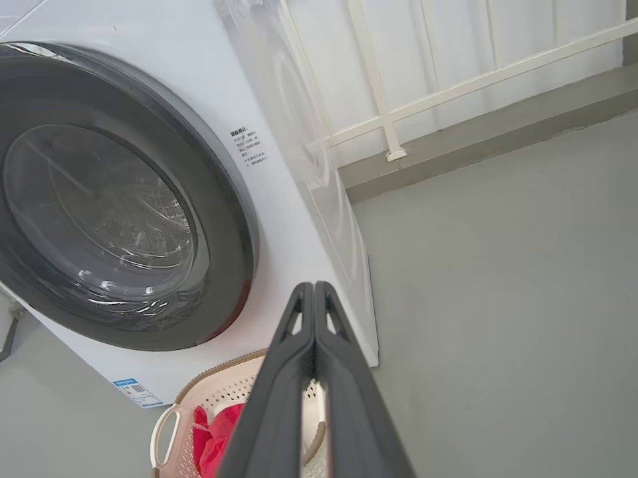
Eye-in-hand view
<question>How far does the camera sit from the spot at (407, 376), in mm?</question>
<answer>roughly 605 mm</answer>
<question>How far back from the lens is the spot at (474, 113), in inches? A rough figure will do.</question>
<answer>roughly 55 in</answer>
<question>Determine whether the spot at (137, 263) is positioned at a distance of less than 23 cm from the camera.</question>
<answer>no</answer>
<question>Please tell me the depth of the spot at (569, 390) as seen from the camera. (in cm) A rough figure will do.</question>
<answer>roughly 48 cm</answer>
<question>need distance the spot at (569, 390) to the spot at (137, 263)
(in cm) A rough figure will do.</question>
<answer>roughly 74 cm</answer>
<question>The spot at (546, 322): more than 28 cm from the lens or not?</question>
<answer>yes</answer>
